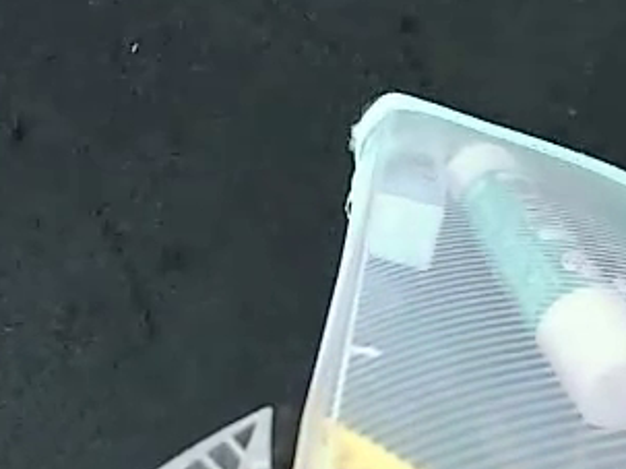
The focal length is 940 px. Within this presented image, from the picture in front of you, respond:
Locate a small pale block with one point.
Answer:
(405, 220)

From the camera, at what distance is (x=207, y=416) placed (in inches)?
10.65

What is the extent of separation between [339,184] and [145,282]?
63 mm

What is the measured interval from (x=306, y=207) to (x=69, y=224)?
0.068m

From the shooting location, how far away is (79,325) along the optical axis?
0.271m

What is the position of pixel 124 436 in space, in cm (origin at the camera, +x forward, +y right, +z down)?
(27.0, -5.5, 5.9)

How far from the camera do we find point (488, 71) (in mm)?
273

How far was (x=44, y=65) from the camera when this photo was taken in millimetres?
273

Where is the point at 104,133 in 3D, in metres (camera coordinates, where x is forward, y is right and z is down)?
(0.273, -0.060, -0.029)

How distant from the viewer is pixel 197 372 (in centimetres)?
27.1

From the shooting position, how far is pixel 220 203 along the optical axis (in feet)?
0.893

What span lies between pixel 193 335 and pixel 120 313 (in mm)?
22

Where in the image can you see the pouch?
[581,405]

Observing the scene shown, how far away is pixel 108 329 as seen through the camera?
0.271 metres

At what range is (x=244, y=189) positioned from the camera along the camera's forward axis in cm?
27.2

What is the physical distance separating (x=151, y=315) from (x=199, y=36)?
0.266ft
